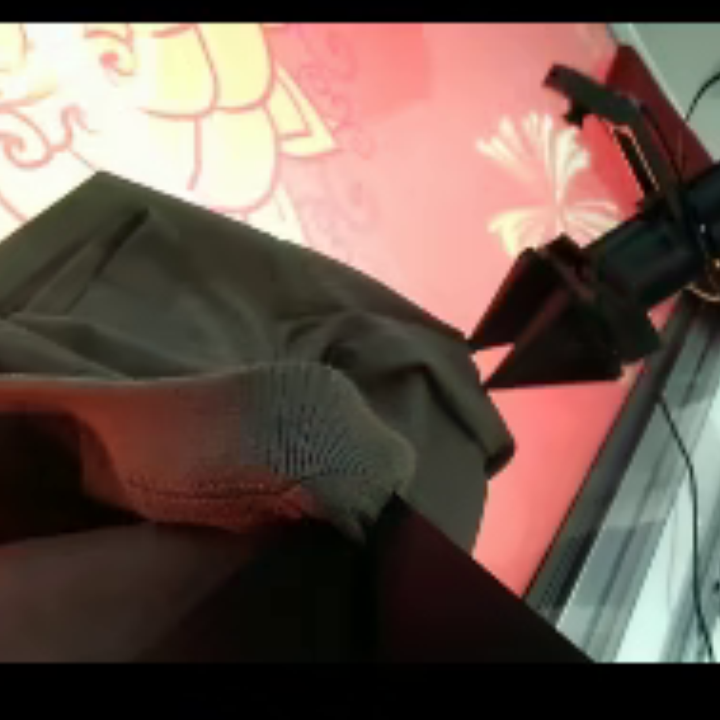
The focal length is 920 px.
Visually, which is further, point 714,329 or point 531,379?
point 714,329

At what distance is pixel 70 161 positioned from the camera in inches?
17.75

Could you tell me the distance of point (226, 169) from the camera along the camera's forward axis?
525 mm

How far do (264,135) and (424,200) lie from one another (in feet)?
0.456

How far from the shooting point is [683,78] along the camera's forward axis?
1084mm

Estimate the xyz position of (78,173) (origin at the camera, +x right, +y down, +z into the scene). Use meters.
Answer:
(-0.140, -0.093, 0.452)

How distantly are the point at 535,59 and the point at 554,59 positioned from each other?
0.123ft

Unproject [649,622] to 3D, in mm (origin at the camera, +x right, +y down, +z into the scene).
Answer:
(202, 184, 646)

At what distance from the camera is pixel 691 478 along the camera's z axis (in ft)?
2.472

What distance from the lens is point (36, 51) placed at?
461mm

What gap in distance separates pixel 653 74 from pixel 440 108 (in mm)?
457

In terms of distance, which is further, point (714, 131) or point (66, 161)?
point (714, 131)

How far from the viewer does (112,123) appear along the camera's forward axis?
47.8cm

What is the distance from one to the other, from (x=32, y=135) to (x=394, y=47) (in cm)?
33.2

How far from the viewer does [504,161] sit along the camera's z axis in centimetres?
73.6

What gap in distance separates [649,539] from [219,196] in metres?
0.405

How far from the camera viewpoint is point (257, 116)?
0.558 meters

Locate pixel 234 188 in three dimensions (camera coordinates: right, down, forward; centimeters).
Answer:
(-7.2, -9.9, 52.4)

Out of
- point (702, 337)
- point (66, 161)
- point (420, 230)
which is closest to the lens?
point (66, 161)

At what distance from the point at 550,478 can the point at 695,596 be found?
168mm

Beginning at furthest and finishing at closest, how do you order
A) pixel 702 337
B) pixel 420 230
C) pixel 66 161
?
1. pixel 702 337
2. pixel 420 230
3. pixel 66 161

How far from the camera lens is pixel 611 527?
652mm

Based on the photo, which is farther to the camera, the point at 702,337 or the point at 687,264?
the point at 702,337
